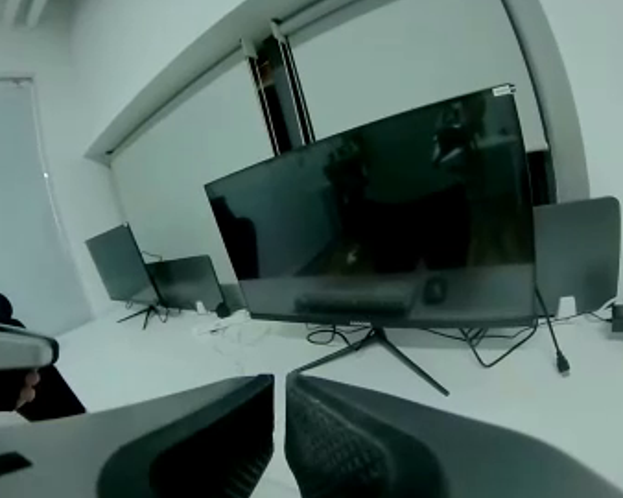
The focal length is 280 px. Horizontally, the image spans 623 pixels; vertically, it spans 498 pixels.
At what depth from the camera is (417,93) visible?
0.72 meters

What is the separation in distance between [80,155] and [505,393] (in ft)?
7.11

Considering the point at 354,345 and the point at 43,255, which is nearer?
the point at 354,345

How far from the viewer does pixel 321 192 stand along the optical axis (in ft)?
1.55

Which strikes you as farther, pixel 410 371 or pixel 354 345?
pixel 354 345

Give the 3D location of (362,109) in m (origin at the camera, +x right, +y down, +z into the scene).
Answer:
(0.162, -0.427, 0.806)

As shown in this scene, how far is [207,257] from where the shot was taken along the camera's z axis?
96.0 centimetres

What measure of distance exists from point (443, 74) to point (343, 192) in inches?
21.70

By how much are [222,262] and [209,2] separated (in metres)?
1.03

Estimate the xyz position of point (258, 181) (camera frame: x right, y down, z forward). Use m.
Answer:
(-0.101, -0.131, 0.526)

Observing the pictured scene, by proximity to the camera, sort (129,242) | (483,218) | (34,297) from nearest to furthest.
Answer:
(483,218) < (129,242) < (34,297)

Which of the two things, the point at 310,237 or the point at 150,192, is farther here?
the point at 150,192

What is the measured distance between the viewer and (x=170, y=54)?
2.756 feet

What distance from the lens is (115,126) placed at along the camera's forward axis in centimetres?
118.0

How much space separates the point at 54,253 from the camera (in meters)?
1.25

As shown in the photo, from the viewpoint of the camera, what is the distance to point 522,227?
1.134ft

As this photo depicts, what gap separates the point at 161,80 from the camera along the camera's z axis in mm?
938

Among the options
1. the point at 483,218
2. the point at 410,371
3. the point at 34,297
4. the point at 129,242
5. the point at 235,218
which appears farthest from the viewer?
the point at 34,297

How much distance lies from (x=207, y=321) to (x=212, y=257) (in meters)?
0.36

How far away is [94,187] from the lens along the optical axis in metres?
1.43

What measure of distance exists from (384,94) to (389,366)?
73.2 centimetres

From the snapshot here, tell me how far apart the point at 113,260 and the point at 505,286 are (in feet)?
4.56

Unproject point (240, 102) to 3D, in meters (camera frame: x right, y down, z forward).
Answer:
(-0.256, -0.546, 0.940)
